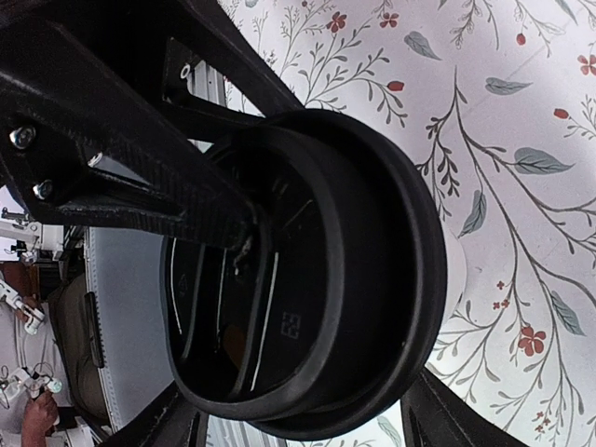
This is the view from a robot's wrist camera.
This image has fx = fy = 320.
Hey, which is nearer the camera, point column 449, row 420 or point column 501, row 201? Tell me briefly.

Pretty sure it's point column 449, row 420.

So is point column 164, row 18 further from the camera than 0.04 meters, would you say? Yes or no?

yes

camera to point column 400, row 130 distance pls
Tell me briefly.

About 0.18 meters.

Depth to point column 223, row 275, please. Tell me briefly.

Somewhere near 0.08 meters.

